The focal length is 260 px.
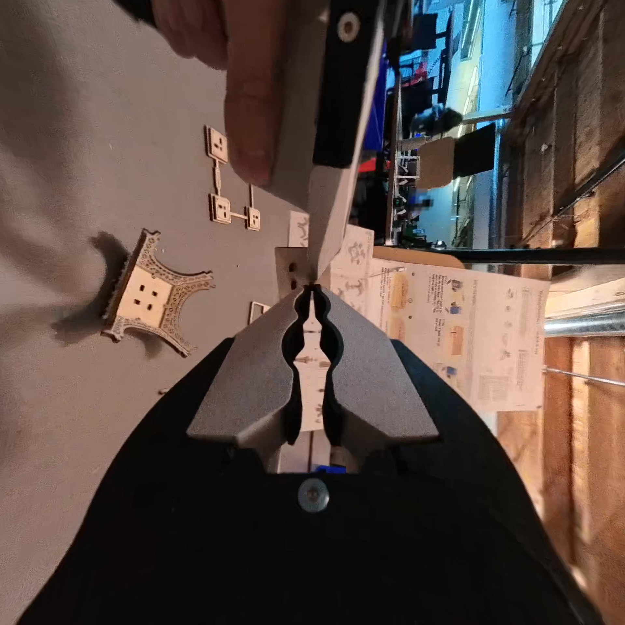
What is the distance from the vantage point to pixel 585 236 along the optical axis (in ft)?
13.930

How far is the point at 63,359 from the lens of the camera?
0.154 m

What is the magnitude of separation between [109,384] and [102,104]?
180mm

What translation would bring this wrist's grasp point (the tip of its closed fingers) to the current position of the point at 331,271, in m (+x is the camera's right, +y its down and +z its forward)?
(0.034, -0.057, 0.303)

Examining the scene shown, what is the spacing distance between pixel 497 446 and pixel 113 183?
0.784ft

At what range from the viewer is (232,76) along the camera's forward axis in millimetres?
94

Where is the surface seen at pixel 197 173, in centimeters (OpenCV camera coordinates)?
(-10.5, -12.6, 23.9)

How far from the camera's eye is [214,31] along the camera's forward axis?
102 millimetres

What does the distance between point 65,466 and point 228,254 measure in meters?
0.210

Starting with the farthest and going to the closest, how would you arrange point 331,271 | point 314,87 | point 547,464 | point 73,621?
1. point 547,464
2. point 331,271
3. point 314,87
4. point 73,621

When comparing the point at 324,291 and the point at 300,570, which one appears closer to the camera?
the point at 300,570

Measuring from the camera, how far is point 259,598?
0.126ft

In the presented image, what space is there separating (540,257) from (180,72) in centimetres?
97.8

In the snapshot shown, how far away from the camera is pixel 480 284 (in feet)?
1.799

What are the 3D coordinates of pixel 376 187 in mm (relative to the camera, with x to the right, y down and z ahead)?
(478, -934, 1951)

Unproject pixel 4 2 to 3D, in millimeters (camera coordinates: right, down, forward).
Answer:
(-145, -146, 123)

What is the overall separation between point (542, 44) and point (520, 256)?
6.937m

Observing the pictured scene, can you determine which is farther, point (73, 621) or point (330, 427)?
point (330, 427)

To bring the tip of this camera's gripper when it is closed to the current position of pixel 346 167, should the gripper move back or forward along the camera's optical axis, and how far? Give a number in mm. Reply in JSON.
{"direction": "back", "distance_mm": 53}

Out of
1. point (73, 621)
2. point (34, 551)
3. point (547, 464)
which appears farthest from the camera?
point (547, 464)

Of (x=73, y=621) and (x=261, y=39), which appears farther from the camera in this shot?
(x=261, y=39)

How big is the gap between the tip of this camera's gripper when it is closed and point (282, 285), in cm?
1.8

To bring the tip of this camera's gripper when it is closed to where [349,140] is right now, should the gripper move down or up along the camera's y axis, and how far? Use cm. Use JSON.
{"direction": "up", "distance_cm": 4.7}

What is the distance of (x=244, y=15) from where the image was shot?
0.083 m

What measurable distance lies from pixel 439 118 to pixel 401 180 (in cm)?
214.3

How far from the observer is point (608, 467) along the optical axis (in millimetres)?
3270

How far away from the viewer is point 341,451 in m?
1.074
